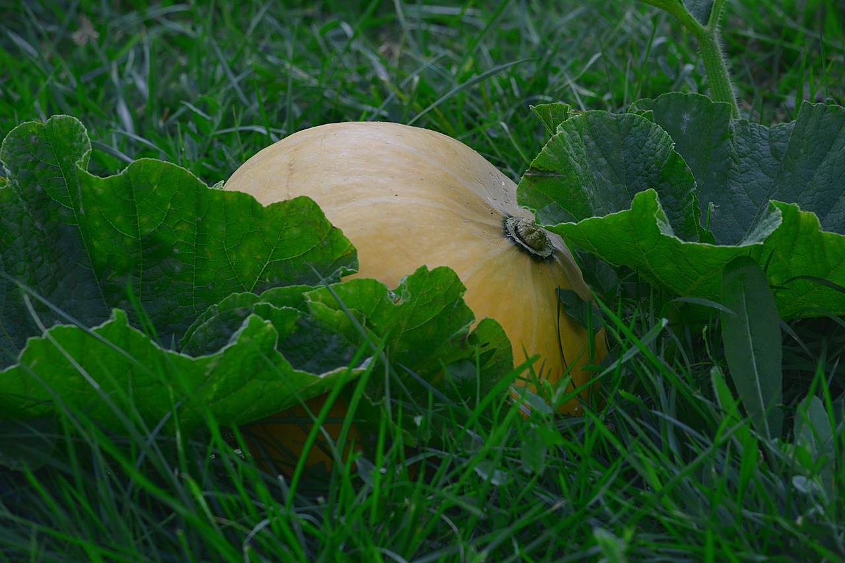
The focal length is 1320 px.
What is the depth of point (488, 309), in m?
0.929
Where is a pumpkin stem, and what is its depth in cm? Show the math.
Location: (528, 237)
Edges: (504, 220), (551, 253)
Span in the image = sqrt((551 - 504)^2 + (253 - 220)^2) = 57 px
Real span ≈ 4.2 cm
Depth = focal length * real span / span in the image = 1320 * 4.2 / 57 = 97.3 cm
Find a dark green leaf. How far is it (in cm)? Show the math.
Location: (754, 344)
Edges: (740, 258), (767, 437)
Span in the image = sqrt((767 - 740)^2 + (437 - 258)^2) = 181 px
Real span ≈ 12.0 cm
Depth = focal length * real span / span in the image = 1320 * 12.0 / 181 = 87.5 cm
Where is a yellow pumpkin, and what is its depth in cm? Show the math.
Location: (437, 226)
Edges: (292, 135), (603, 342)
Span in the image = sqrt((603 - 292)^2 + (342 - 135)^2) = 374 px
Real span ≈ 27.2 cm
Depth = focal length * real span / span in the image = 1320 * 27.2 / 374 = 96.0 cm
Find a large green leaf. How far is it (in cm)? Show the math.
Location: (609, 171)
Edges: (530, 167), (692, 177)
Span in the image = sqrt((692 - 530)^2 + (177 - 167)^2) = 162 px
Real span ≈ 11.7 cm
Depth = focal length * real span / span in the image = 1320 * 11.7 / 162 = 95.3 cm
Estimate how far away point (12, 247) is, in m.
0.894
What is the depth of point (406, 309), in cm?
86.3
